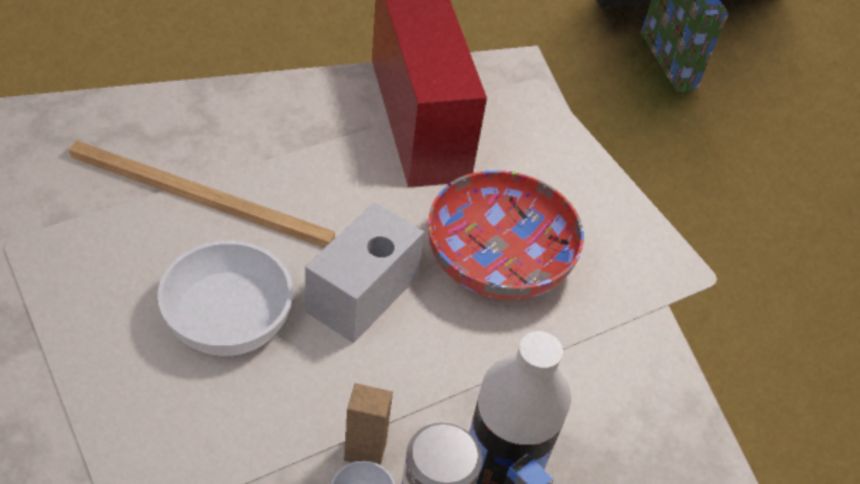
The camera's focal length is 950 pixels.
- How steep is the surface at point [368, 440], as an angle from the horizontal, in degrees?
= 90
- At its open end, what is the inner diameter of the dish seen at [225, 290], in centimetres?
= 11.1
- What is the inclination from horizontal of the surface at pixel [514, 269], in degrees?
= 0
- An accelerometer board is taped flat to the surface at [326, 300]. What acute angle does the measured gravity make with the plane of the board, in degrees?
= 0
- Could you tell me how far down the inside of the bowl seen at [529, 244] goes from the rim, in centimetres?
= 4.3
